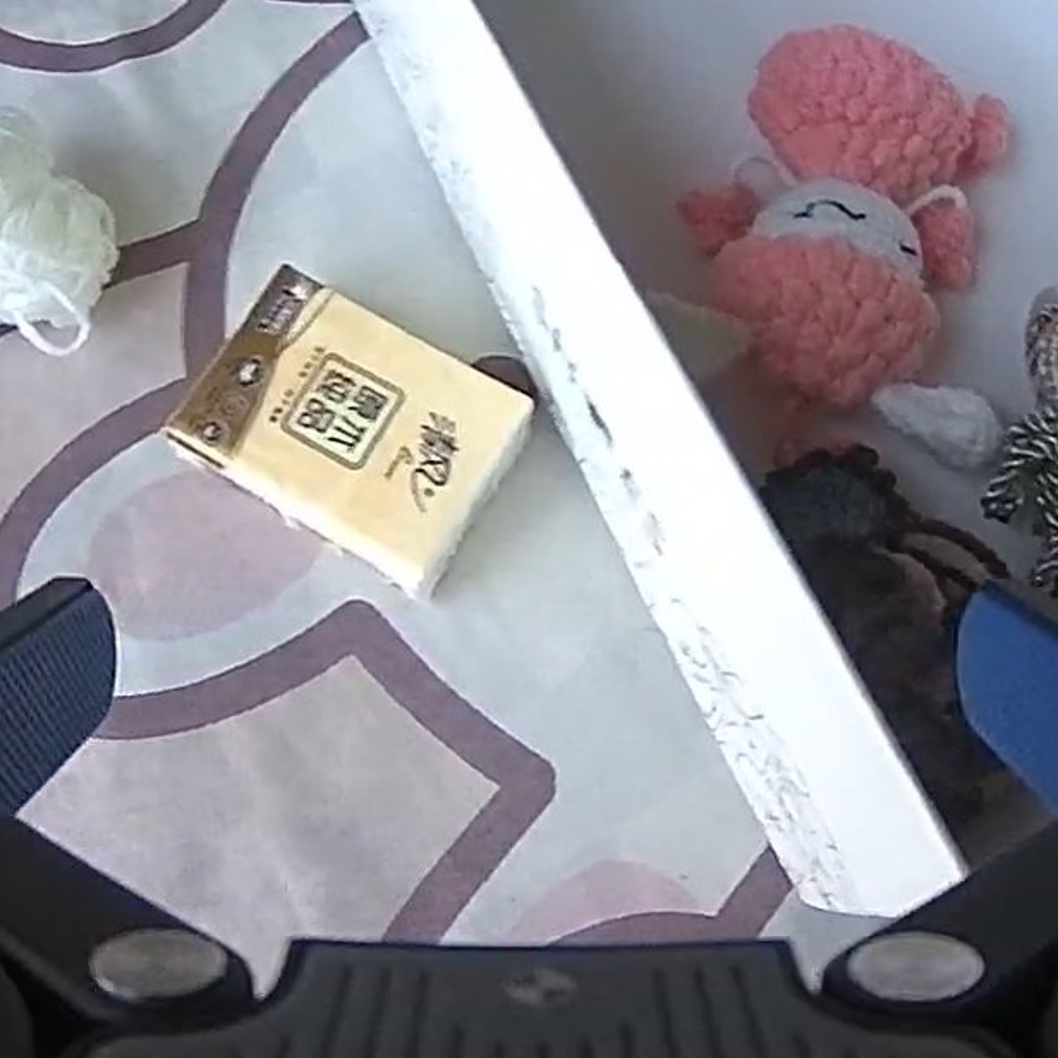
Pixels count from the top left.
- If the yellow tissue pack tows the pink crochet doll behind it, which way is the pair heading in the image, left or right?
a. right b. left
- b
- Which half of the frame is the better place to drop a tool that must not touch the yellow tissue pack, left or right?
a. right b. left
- a
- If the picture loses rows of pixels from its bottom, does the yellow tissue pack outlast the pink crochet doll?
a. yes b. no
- b
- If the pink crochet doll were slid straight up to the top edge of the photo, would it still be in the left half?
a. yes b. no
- b
